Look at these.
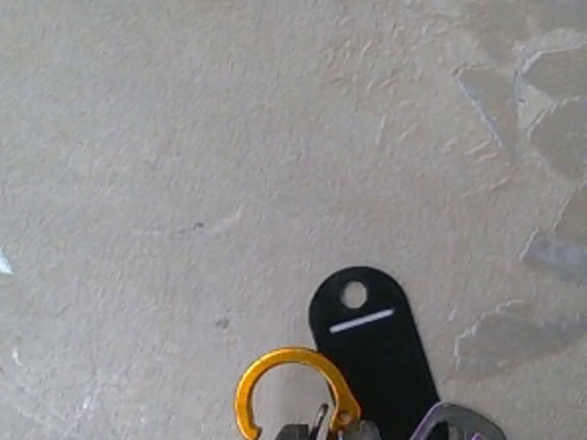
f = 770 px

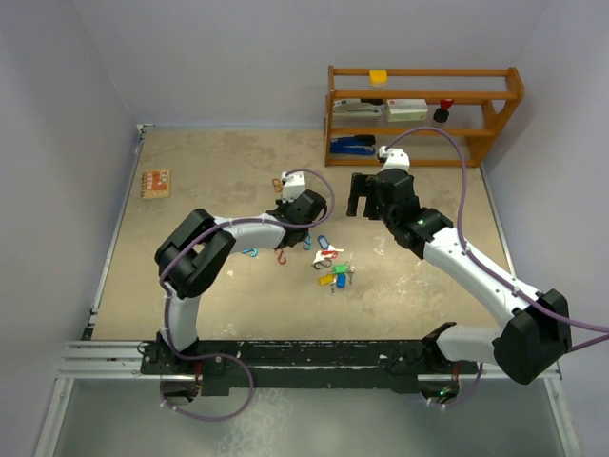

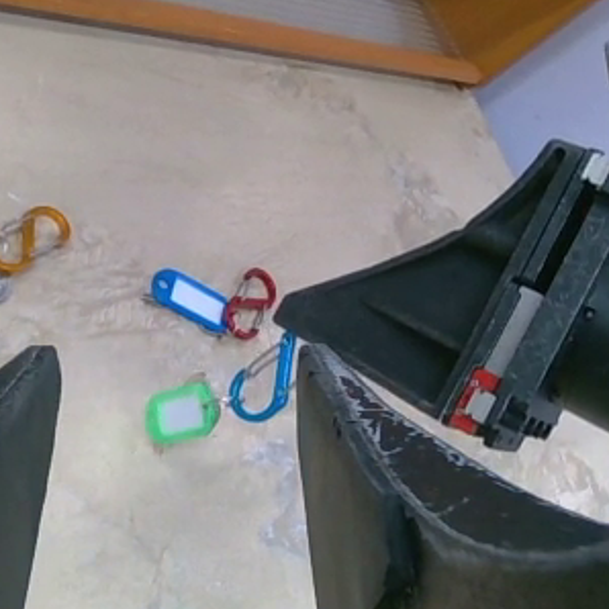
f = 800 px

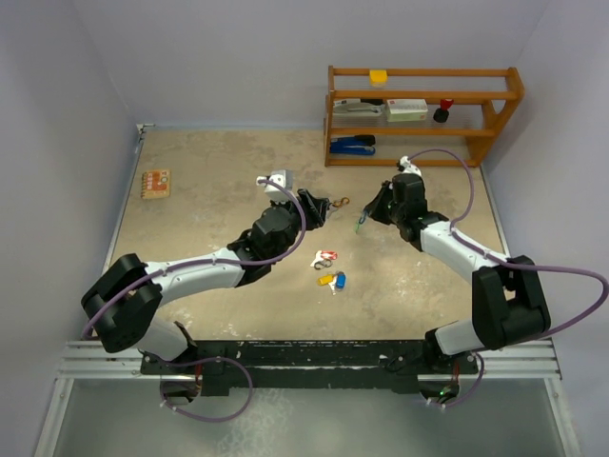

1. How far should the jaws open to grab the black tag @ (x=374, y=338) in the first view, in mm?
It measures about 19 mm.
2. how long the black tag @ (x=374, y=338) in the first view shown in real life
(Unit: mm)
It's 37 mm long.
